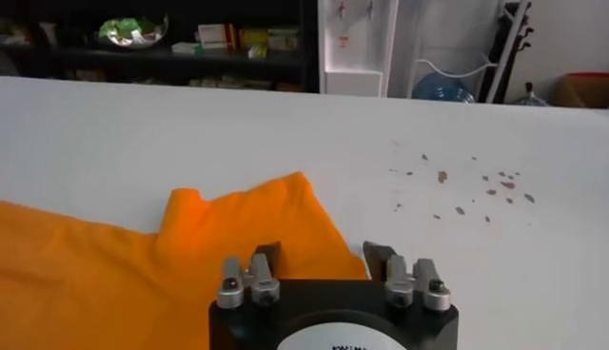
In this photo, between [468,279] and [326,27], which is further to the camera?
[326,27]

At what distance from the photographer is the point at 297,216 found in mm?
255

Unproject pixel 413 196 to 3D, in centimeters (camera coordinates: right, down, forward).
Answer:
(9.1, 1.7, 26.9)

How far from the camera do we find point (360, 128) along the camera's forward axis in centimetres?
35.4

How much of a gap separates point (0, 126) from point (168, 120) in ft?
0.72

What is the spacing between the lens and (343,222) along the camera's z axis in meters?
0.25

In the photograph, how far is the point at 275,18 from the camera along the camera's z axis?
1.58m

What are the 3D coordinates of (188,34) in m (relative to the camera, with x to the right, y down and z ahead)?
(-0.673, -0.798, 1.746)

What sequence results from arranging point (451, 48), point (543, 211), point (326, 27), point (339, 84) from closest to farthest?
point (543, 211), point (326, 27), point (339, 84), point (451, 48)

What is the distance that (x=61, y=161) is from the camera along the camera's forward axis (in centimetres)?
33.4

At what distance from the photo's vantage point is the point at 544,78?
1550 millimetres

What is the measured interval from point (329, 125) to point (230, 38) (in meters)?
1.49

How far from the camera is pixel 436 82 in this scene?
141.2 cm

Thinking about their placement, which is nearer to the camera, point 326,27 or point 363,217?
point 363,217

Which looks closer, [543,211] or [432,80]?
[543,211]

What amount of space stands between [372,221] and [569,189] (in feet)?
0.58

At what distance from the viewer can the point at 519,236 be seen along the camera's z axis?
233 millimetres

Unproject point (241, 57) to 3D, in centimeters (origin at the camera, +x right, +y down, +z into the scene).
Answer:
(-32.6, -57.8, 151.4)

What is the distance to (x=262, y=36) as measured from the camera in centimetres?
157.2

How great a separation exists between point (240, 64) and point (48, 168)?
1292mm

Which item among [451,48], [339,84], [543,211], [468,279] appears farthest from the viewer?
[451,48]

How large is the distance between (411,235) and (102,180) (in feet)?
0.96

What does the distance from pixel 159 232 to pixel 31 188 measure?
17.0 centimetres
